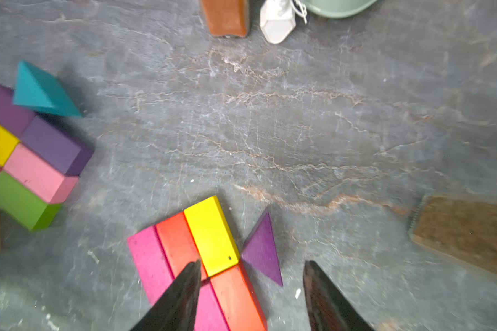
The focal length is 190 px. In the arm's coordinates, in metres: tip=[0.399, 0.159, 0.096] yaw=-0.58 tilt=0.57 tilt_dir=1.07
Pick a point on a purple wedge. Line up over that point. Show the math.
Purple wedge: pixel (262, 252)
Where the gripper would land: (256, 238)
Gap right in the picture ~ 0.005 m
Gap up in the picture ~ -0.010 m
Picture right, in the arm's axes = (cos(yaw), sin(yaw)) = (cos(-0.58), sin(-0.58)) = (0.836, -0.548)
Picture up, in the arm's axes = (-sin(yaw), cos(yaw)) = (0.548, 0.836)
Move = gap right * picture right + gap up * picture up = 0.005 * (0.836, -0.548) + (-0.010) * (0.548, 0.836) = (-0.001, -0.011) m
Target = tip + move = (0.399, 0.159) + (-0.001, -0.011) = (0.398, 0.148) m
Distance to move = sqrt((-0.001)**2 + (-0.011)**2) = 0.011 m
Lined up already (within 0.02 m)? 0.011 < 0.02, so yes
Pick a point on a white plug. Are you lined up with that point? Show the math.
White plug: pixel (276, 23)
Where the gripper would land: (256, 238)
Gap right in the picture ~ 0.018 m
Gap up in the picture ~ 0.175 m
Picture right, in the arm's axes = (cos(yaw), sin(yaw)) = (cos(-0.58), sin(-0.58)) = (0.836, -0.548)
Picture up, in the arm's axes = (-sin(yaw), cos(yaw)) = (0.548, 0.836)
Move = gap right * picture right + gap up * picture up = 0.018 * (0.836, -0.548) + 0.175 * (0.548, 0.836) = (0.111, 0.136) m
Target = tip + move = (0.399, 0.159) + (0.111, 0.136) = (0.510, 0.295) m
Distance to move = sqrt(0.111**2 + 0.136**2) = 0.176 m
Lined up (within 0.02 m)? 0.176 >= 0.02, so no
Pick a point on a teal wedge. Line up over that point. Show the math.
Teal wedge: pixel (40, 91)
Where the gripper would land: (256, 238)
Gap right in the picture ~ -0.199 m
Gap up in the picture ~ 0.119 m
Picture right, in the arm's axes = (cos(yaw), sin(yaw)) = (cos(-0.58), sin(-0.58)) = (0.836, -0.548)
Picture up, in the arm's axes = (-sin(yaw), cos(yaw)) = (0.548, 0.836)
Move = gap right * picture right + gap up * picture up = -0.199 * (0.836, -0.548) + 0.119 * (0.548, 0.836) = (-0.101, 0.209) m
Target = tip + move = (0.399, 0.159) + (-0.101, 0.209) = (0.298, 0.368) m
Distance to move = sqrt((-0.101)**2 + 0.209**2) = 0.232 m
Lined up already (within 0.02 m)? 0.232 >= 0.02, so no
